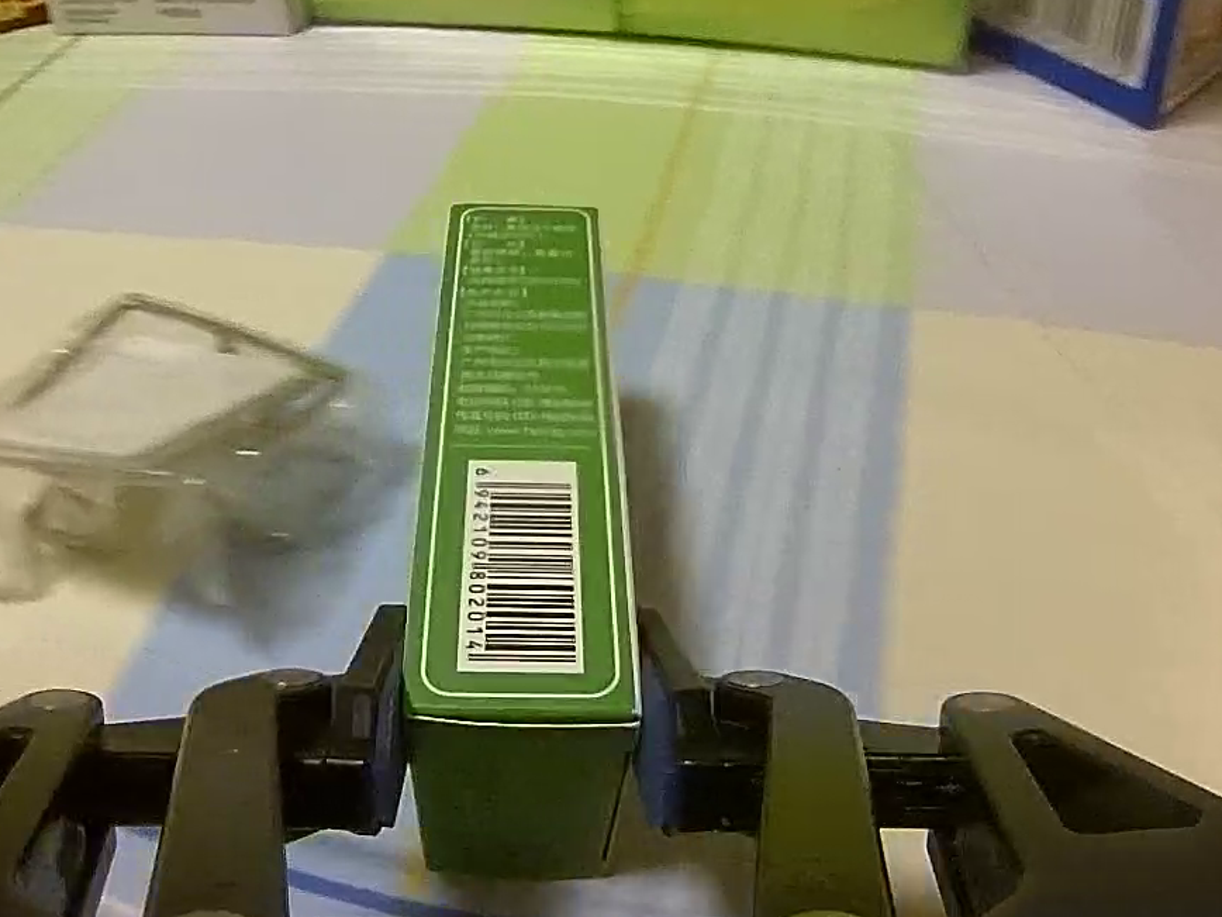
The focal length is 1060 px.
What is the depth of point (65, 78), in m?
0.404
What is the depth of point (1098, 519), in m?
0.204
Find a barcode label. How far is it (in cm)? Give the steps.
Pixel: (523, 510)
Opposite edges: (462, 567), (579, 567)
Size in the image = 579 − 462 = 117 px
True size ≈ 1.4 cm
Depth = focal length × true size ÷ size in the image = 1060 × 1.4 ÷ 117 = 12.7 cm
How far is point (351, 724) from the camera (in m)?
0.101
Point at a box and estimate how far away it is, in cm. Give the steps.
Pixel: (523, 617)
Opposite edges: (416, 541), (627, 541)
Size in the image = 627 − 416 = 211 px
True size ≈ 2.6 cm
Depth = focal length × true size ÷ size in the image = 1060 × 2.6 ÷ 211 = 13.1 cm
